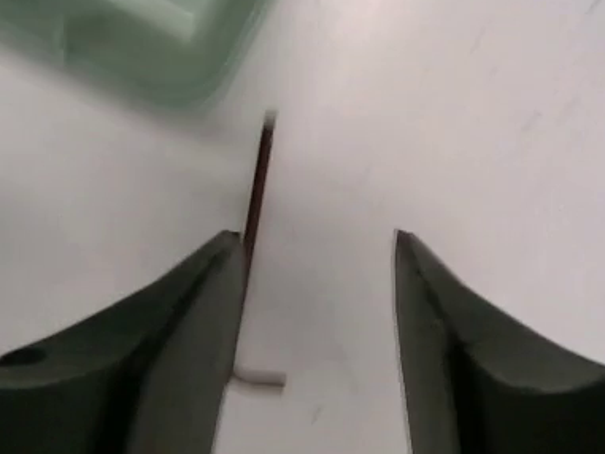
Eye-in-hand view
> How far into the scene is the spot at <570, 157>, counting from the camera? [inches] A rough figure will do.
12 in
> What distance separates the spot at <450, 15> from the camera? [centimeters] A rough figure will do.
29 cm
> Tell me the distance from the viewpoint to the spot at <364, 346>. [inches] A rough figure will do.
13 in
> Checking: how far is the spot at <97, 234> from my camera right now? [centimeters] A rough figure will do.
31 cm
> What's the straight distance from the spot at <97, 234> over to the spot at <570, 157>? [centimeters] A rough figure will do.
24 cm
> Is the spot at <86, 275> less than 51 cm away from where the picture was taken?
Yes
